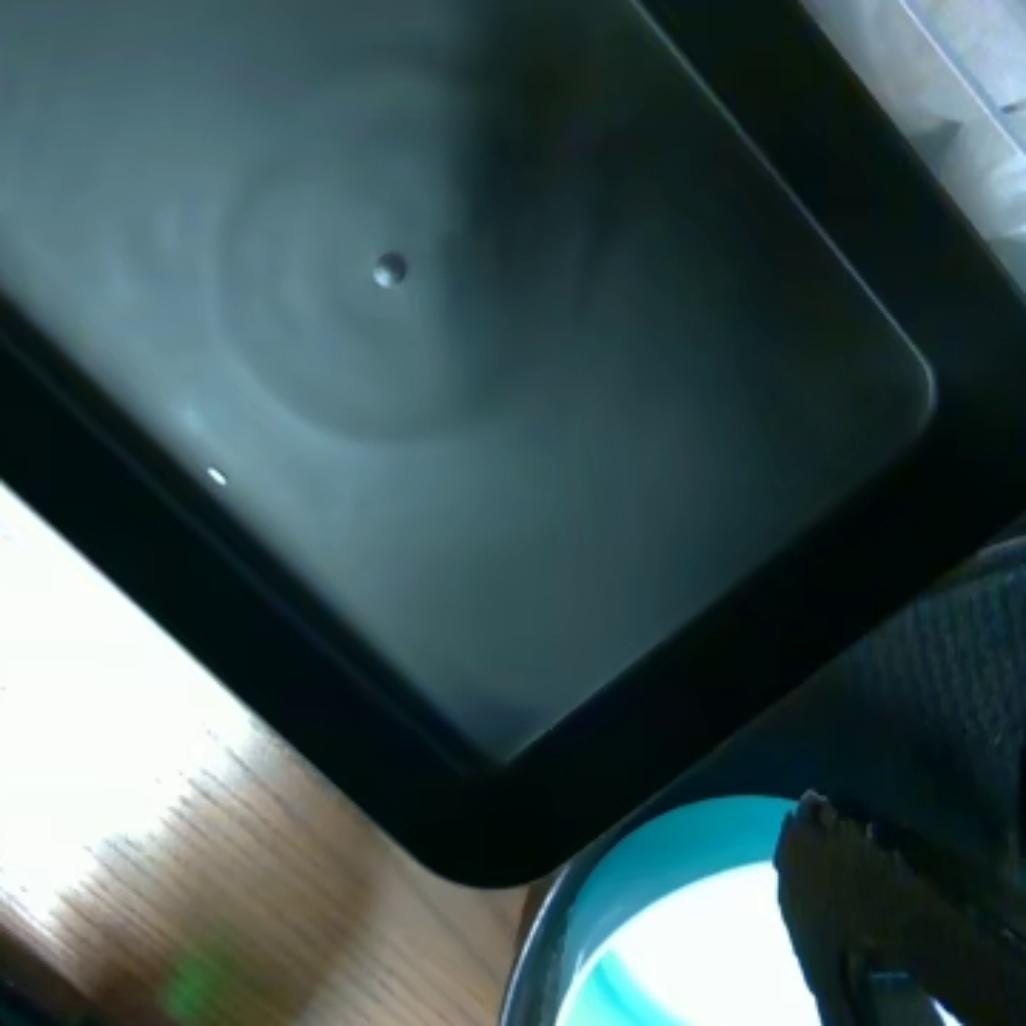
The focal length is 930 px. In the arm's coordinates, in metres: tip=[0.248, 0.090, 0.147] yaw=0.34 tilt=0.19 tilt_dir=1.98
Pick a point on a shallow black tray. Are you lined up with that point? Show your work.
Shallow black tray: pixel (582, 389)
Going straight down, the gripper lands at: (383, 483)
Gap right in the image ≈ 0.051 m
Gap up in the image ≈ 0.025 m
Image right, in the arm's axes = (cos(yaw), sin(yaw)) = (cos(0.34), sin(0.34)) = (0.943, 0.333)
Image up, in the arm's axes = (-sin(yaw), cos(yaw)) = (-0.333, 0.943)
Move = gap right × image right + gap up × image up = 0.051 × (0.943, 0.333) + 0.025 × (-0.333, 0.943) = (0.040, 0.041) m
Goal = tip + move = (0.248, 0.090) + (0.040, 0.041) = (0.288, 0.131) m
Distance to move = √(0.040² + 0.041²) = 0.057 m
Lined up (within 0.02 m)? 0.057 ≥ 0.02, so no
